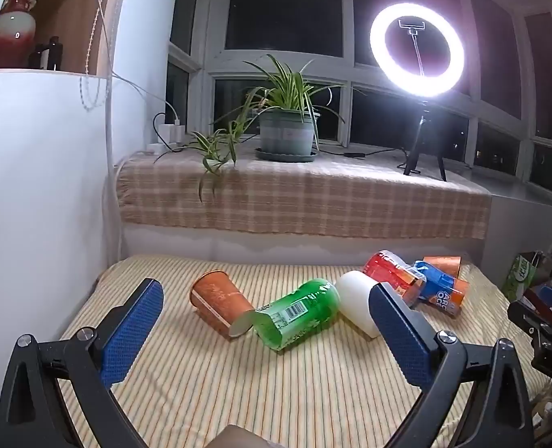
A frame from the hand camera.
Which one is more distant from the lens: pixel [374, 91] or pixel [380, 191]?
pixel [374, 91]
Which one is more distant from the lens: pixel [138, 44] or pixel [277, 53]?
pixel [277, 53]
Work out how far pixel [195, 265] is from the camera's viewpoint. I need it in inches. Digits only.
19
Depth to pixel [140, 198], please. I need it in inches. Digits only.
19
